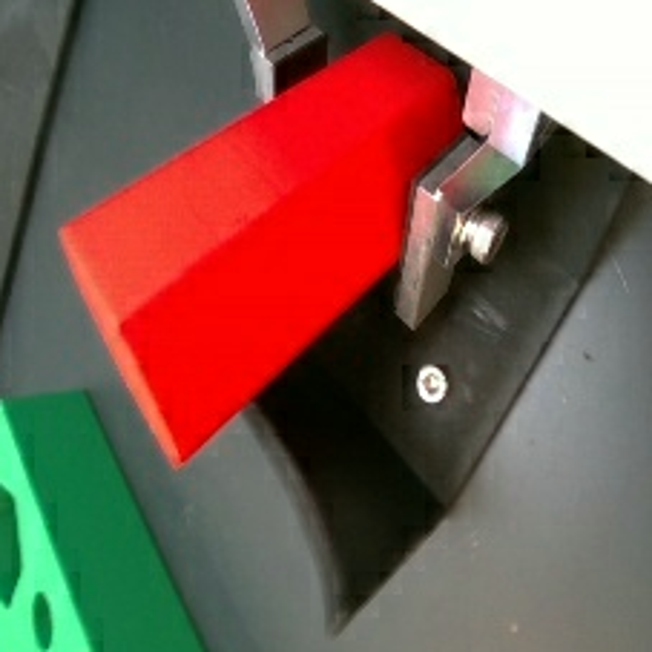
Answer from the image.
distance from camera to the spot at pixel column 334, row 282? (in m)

Approx. 0.119 m

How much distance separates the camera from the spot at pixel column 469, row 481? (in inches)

Approx. 6.2 in

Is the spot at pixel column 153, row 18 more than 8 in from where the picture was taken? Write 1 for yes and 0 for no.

1

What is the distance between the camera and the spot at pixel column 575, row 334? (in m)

Approx. 0.140 m

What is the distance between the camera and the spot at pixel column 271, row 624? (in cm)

Approx. 20.6 cm

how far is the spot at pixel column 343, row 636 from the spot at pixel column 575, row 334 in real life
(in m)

Approx. 0.127 m

